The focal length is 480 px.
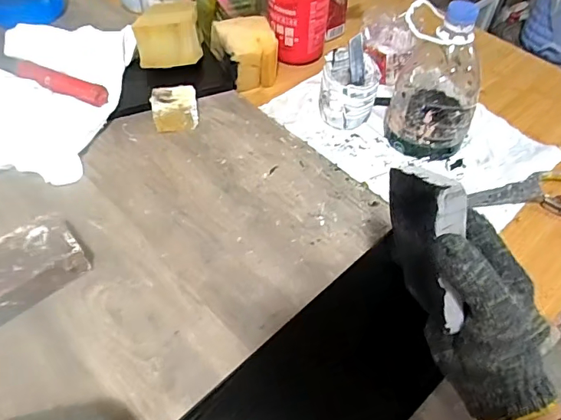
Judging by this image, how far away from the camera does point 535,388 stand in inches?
11.45

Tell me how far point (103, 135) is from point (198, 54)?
164 millimetres

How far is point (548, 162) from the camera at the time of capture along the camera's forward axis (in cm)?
60.0

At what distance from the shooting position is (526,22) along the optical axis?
1960 millimetres

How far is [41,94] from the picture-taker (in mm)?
577

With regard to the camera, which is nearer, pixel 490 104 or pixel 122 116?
pixel 122 116

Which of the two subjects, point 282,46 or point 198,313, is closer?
point 198,313

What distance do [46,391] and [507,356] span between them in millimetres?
335

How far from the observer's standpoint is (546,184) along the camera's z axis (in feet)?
1.88

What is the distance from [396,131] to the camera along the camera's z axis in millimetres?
595

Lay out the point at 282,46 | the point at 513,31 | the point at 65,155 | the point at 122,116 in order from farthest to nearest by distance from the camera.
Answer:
the point at 513,31
the point at 282,46
the point at 122,116
the point at 65,155

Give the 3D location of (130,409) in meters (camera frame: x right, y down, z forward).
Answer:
(-0.117, 0.156, 0.374)

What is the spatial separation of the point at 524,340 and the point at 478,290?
0.04 metres

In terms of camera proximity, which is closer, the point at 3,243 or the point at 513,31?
the point at 3,243

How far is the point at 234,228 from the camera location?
0.50 metres

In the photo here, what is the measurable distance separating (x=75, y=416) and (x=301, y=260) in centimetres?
24.3

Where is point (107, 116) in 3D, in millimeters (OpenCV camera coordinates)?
(-210, -113, 582)

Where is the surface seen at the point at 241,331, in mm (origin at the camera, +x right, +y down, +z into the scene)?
(-35, 108, 424)

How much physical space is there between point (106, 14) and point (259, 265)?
1.805 feet

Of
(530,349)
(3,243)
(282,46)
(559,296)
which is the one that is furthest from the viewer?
(282,46)

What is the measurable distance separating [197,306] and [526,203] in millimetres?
393

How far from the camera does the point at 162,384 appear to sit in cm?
39.0

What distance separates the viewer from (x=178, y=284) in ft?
1.48
